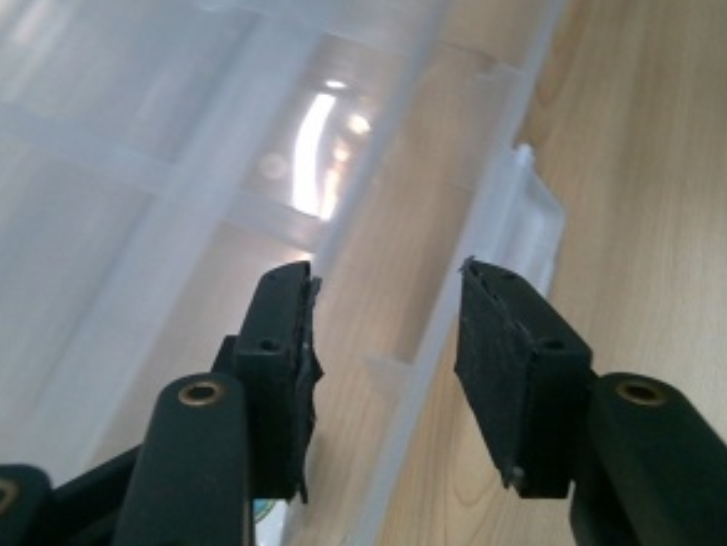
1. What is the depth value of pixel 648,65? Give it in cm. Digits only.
32.3
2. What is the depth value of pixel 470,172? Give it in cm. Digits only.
30.3
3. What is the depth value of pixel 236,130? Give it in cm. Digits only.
31.5
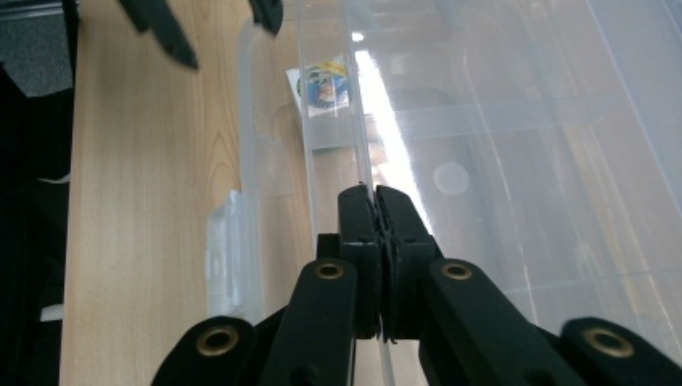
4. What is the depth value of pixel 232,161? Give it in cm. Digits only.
30.2
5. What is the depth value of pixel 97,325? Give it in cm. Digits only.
25.6
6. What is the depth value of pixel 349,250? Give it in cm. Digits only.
8.1
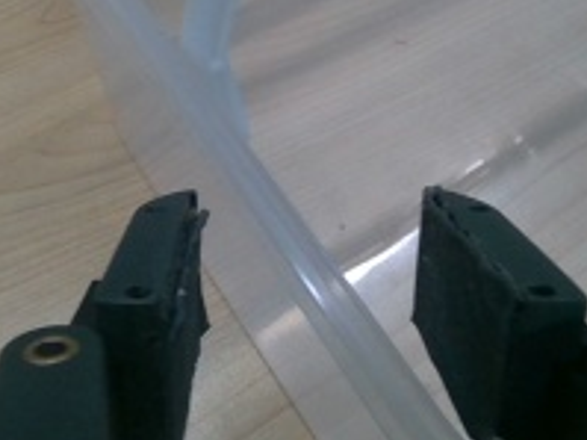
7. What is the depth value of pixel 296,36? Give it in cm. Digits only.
23.1
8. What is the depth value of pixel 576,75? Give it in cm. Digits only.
23.5
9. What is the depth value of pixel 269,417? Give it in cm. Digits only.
17.3
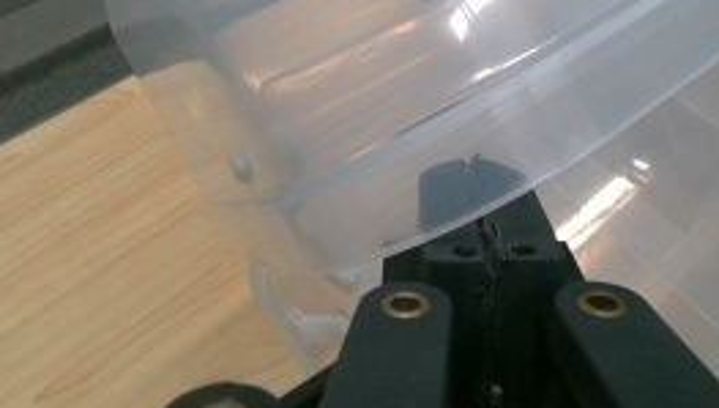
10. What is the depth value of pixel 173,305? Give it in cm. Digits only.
33.2
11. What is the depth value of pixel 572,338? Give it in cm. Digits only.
6.6
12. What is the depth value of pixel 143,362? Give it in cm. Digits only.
31.4
